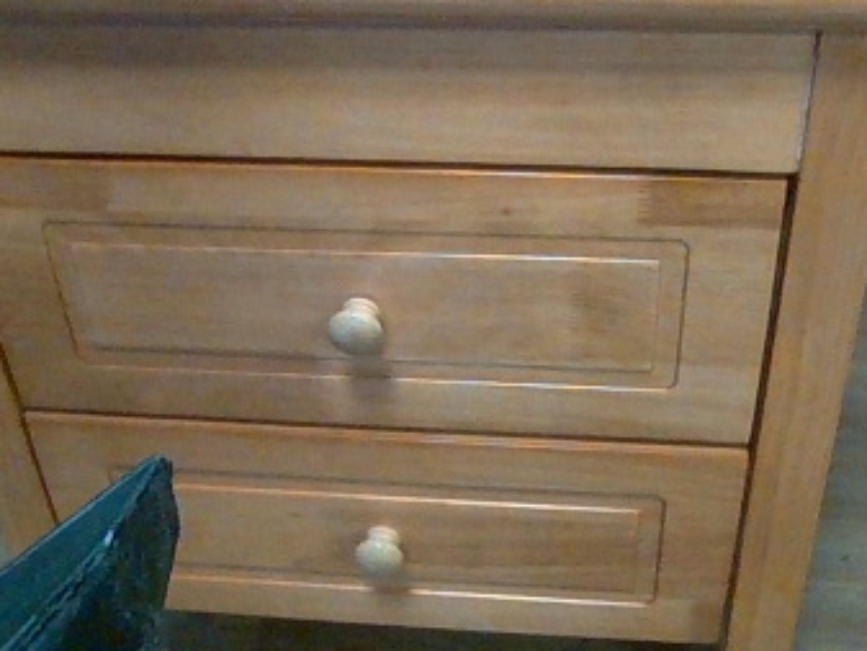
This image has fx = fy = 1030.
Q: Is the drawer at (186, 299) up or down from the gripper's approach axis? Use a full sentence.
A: In the tool frame, pointing straight at the drawer at (186, 299) requires the gripper to move down.
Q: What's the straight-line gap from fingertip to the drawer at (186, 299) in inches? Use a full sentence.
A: The distance from the fingertips to the drawer at (186, 299) is 16.1 inches.
